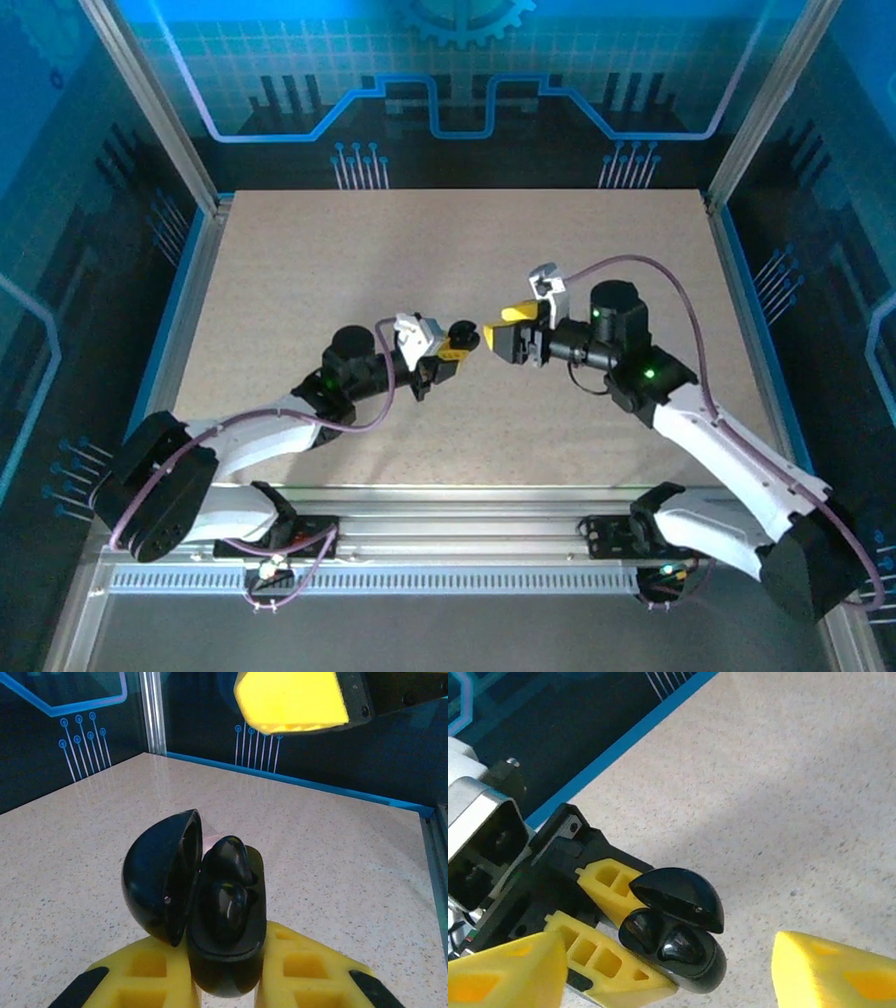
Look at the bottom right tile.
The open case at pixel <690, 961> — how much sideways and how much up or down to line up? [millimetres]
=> Right by 9 millimeters, then down by 41 millimeters
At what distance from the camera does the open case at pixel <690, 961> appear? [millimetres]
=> 141 millimeters
